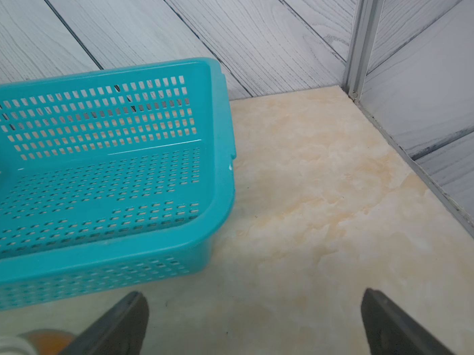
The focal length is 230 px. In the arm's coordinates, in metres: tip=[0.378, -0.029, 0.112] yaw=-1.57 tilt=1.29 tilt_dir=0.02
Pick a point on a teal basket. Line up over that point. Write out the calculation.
Teal basket: at (85, 189)
Spot straight below the gripper: (266, 352)
Gap right in the image ≈ -0.226 m
Gap up in the image ≈ 0.156 m
Image right, in the arm's axes = (cos(yaw), sin(yaw)) = (cos(-1.57), sin(-1.57)) = (0.001, -1.000)
Image up, in the arm's axes = (-sin(yaw), cos(yaw)) = (1.000, 0.001)
Move = gap right × image right + gap up × image up = -0.226 × (0.001, -1.000) + 0.156 × (1.000, 0.001) = (0.156, 0.226) m
Target = tip + move = (0.378, -0.029) + (0.156, 0.226) = (0.534, 0.197) m
Distance to move = √(0.156² + 0.226²) = 0.275 m
Lined up to begin with (within 0.02 m)? 0.275 ≥ 0.02, so no
